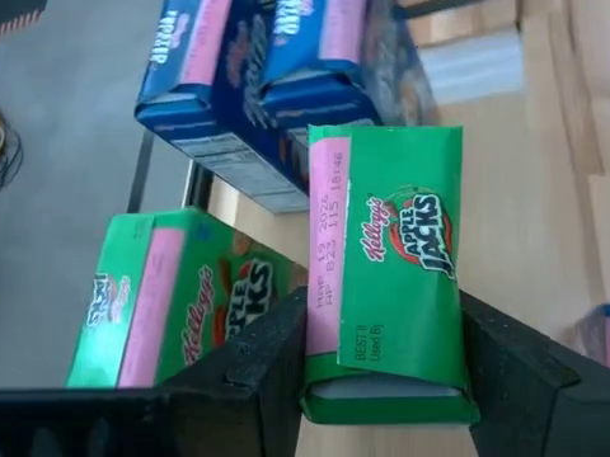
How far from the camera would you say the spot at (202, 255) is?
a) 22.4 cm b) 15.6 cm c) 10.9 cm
b
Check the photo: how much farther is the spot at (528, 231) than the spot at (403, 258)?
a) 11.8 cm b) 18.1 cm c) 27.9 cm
a
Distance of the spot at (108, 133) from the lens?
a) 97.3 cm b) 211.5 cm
b
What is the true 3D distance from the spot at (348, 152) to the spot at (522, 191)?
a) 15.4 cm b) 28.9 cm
a
